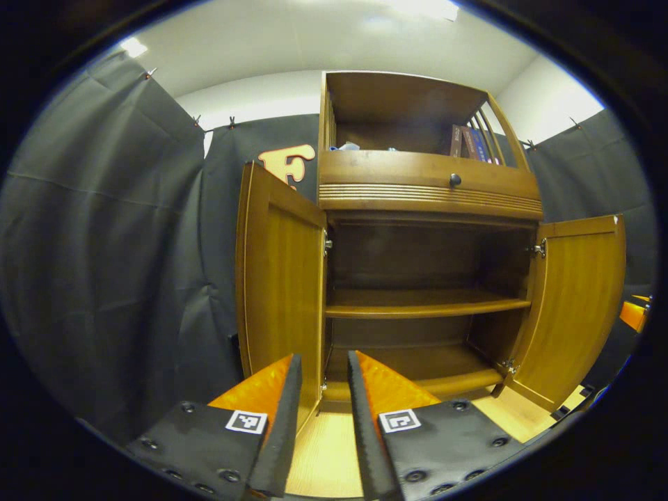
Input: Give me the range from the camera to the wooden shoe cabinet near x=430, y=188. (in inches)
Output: It's 15.9 in away.
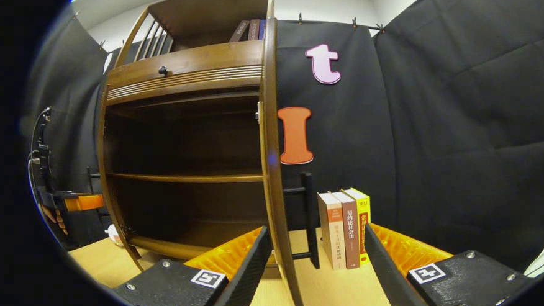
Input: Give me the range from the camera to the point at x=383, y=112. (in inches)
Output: It's 40.1 in away.
